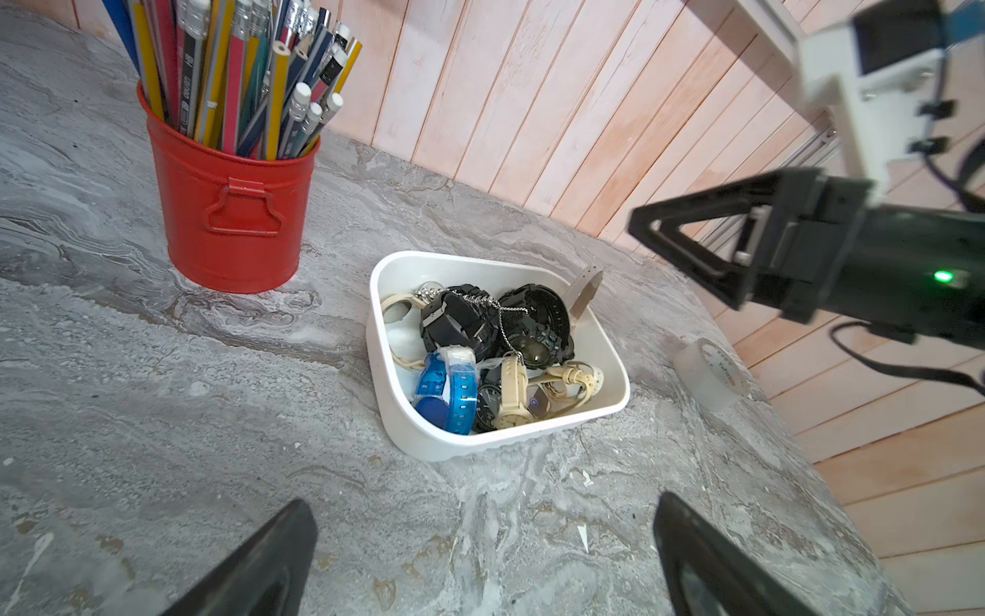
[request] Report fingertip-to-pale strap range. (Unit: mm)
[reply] About 276 millimeters
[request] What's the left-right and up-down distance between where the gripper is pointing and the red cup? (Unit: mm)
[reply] 159 millimeters left, 43 millimeters up
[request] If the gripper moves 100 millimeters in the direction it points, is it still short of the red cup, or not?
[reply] Yes
